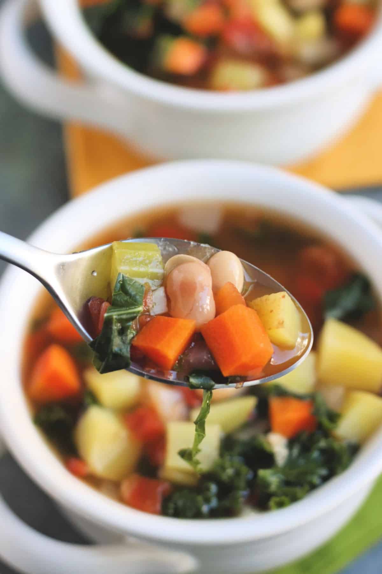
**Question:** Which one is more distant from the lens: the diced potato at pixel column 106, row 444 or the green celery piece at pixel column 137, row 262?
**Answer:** The diced potato.

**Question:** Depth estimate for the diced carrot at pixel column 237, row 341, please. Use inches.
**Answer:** 10.1 inches.

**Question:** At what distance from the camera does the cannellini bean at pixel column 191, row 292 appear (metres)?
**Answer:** 0.261 metres.

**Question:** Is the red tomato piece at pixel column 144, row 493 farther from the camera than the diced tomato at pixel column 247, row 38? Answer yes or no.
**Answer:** No.

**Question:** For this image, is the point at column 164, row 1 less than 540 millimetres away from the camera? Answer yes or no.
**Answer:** Yes.

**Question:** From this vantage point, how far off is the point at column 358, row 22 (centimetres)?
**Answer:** 40.3 centimetres.

